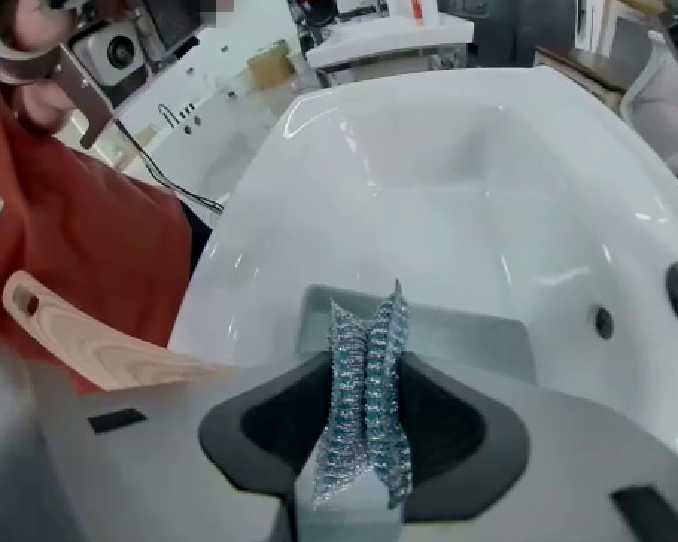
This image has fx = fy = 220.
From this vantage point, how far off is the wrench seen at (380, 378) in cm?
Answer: I can't spot any wrench.
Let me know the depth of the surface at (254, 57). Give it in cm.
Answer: 222.0 centimeters.
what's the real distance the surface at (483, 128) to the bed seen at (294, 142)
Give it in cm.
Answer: I don't see a bed.
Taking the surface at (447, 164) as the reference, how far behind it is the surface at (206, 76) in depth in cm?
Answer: 205.1 centimeters.
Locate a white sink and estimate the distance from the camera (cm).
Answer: (446, 166), 23.6 centimeters
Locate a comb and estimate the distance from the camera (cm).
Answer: No comb in view, so I can't say.
